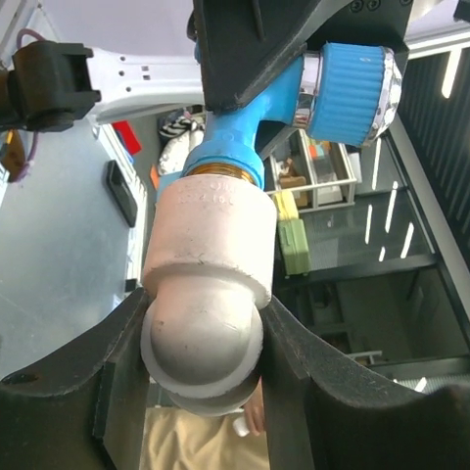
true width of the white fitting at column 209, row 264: 3.3 centimetres
